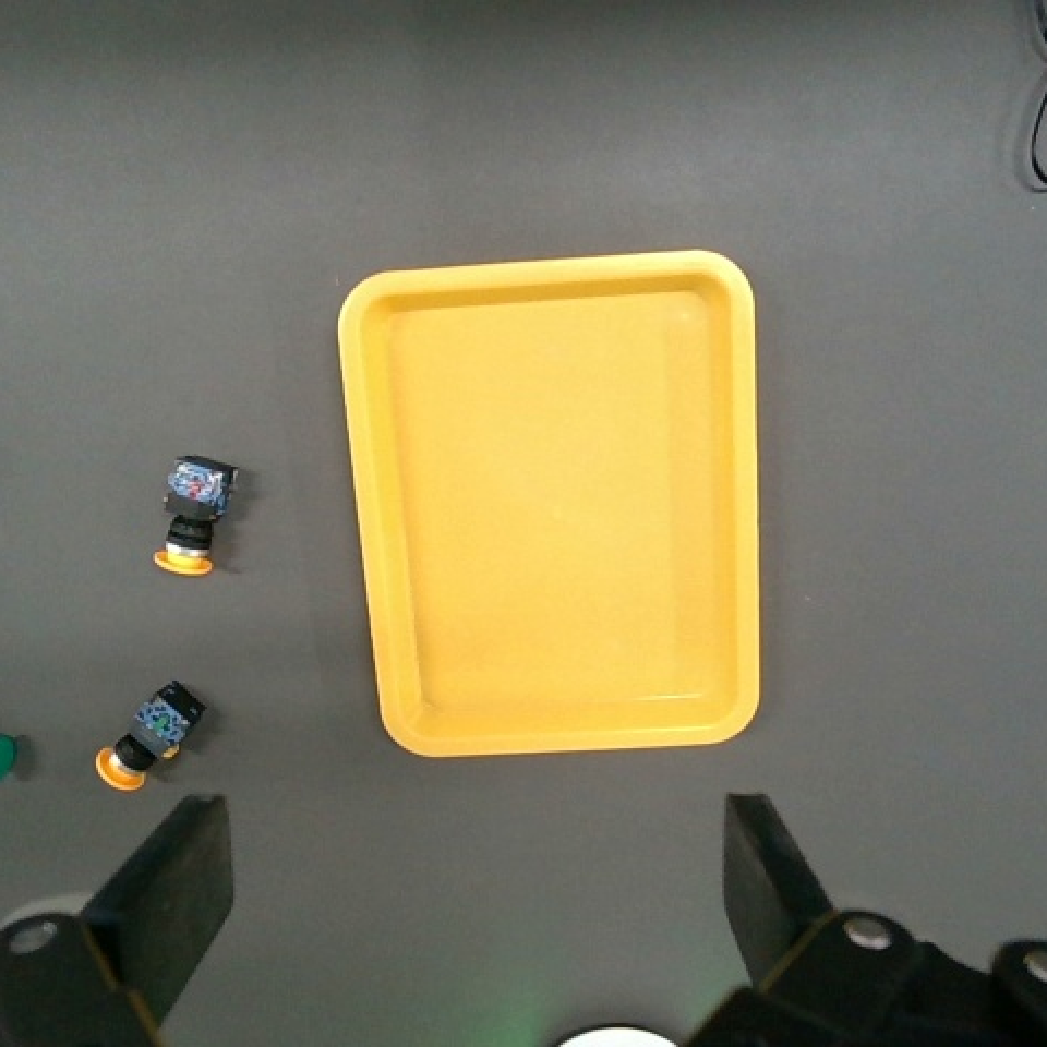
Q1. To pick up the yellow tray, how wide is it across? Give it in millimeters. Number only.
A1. 261

